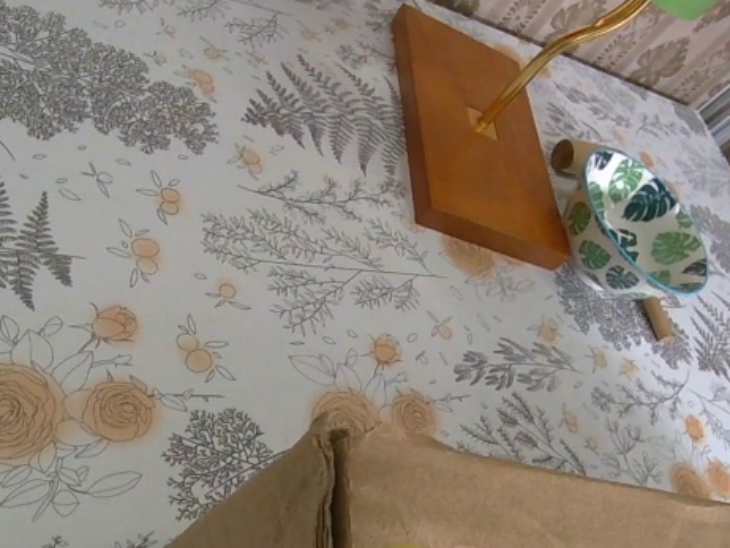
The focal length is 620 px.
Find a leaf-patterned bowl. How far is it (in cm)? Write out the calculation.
Pixel: (648, 232)
Opposite edges: (579, 184), (689, 294)
Span in pixels = √((689 − 579)² + (294 − 184)²) = 156 px
Actual span ≈ 10.9 cm
Distance from the camera = focal length × actual span ÷ span in pixels = 620 × 10.9 ÷ 156 = 43.3 cm
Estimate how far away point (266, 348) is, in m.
0.297
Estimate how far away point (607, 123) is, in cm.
60.5
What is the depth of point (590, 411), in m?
0.393
